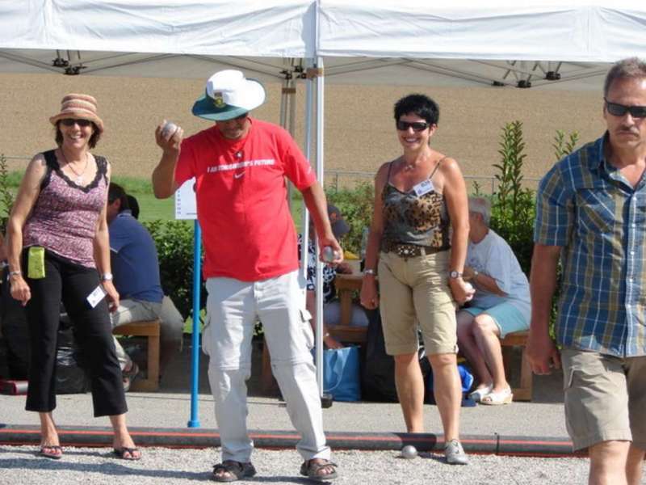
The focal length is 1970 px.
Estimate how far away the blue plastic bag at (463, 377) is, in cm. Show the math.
Edges: (427, 376), (473, 378)
Actual size ≈ 27.7 cm
Apparent size = √((473 - 427)² + (378 - 376)²) = 46 px
Depth = focal length · actual size / apparent size = 1970 · 27.7 / 46 = 1186.3 cm
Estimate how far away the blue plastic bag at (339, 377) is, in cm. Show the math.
Edges: (342, 347), (342, 401)
Actual size ≈ 31.9 cm
Apparent size = 401 - 347 = 54 px
Depth = focal length · actual size / apparent size = 1970 · 31.9 / 54 = 1163.8 cm
